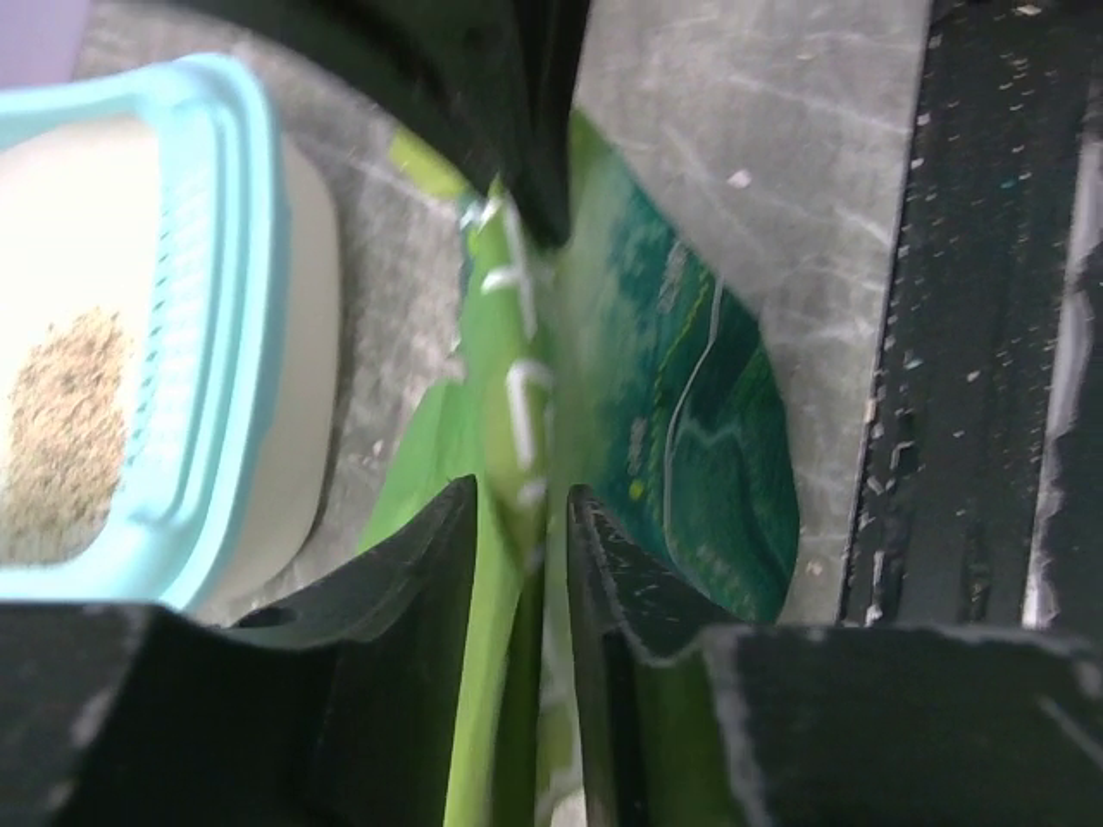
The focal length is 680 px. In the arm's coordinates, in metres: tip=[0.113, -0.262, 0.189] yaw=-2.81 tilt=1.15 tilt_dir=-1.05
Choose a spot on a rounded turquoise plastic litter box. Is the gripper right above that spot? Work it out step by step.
Rounded turquoise plastic litter box: at (162, 550)
Where the gripper would land: (522, 497)
Gap right in the image: about -0.220 m
Gap up in the image: about -0.008 m
Image right, in the arm's axes = (cos(yaw), sin(yaw)) = (cos(-2.81), sin(-2.81)) = (-0.946, -0.326)
Image up, in the arm's axes = (-sin(yaw), cos(yaw)) = (0.326, -0.946)
Move = gap right * image right + gap up * image up = -0.220 * (-0.946, -0.326) + (-0.008) * (0.326, -0.946) = (0.206, 0.079) m
Target = tip + move = (0.113, -0.262) + (0.206, 0.079) = (0.319, -0.183) m
Length of the move = sqrt(0.206^2 + 0.079^2) = 0.221 m
Lined up (within 0.02 m)? 0.221 >= 0.02, so no
